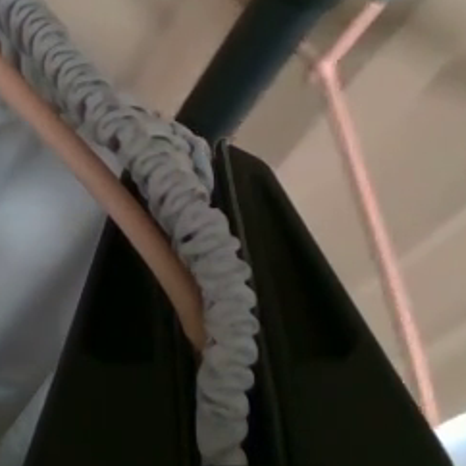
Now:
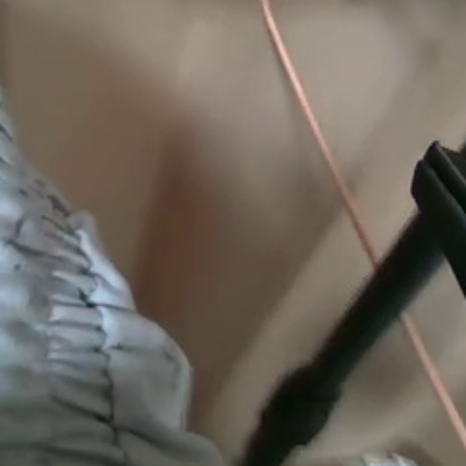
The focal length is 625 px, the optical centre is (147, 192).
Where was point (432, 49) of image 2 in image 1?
[167, 10]
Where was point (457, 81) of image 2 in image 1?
[189, 42]
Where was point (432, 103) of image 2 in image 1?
[168, 61]
